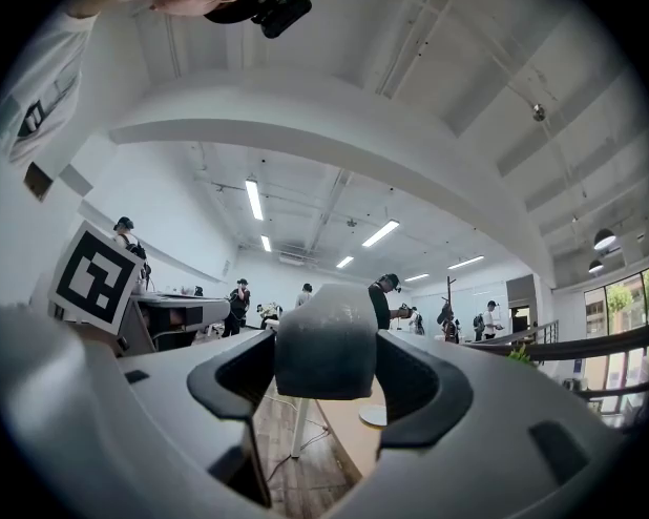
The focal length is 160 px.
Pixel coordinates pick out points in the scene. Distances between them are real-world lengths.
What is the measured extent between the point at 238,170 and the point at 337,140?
2877mm

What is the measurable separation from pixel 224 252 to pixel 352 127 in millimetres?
5508

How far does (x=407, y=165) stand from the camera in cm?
98.6

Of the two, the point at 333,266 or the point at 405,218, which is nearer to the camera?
the point at 405,218

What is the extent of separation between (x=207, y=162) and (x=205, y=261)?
2.738 metres

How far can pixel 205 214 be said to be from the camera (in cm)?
355.2

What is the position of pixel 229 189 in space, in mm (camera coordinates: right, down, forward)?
(-2289, -1666, 3301)

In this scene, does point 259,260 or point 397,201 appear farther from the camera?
point 259,260

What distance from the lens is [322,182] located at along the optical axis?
295.8 cm

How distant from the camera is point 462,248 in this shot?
4604mm

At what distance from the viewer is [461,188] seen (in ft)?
3.724

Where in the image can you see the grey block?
[326,340]

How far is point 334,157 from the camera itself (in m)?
1.021

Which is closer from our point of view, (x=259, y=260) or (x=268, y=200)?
(x=268, y=200)

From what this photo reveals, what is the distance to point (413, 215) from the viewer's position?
372.9 cm

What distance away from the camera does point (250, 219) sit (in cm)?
454.6

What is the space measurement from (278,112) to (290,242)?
504.7 cm

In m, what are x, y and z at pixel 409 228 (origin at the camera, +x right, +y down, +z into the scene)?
(2.467, -0.894, 4.274)
